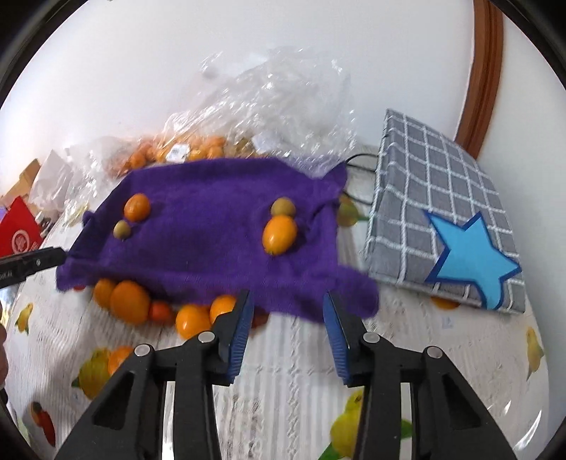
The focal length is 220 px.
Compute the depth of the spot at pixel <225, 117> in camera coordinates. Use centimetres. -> Close to 35.9 cm.
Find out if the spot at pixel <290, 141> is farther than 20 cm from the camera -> yes
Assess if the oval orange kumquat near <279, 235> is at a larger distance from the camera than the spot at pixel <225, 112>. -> no
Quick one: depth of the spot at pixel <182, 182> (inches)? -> The spot at pixel <182, 182> sits about 12.2 in away.
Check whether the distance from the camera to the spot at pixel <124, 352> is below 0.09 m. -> no
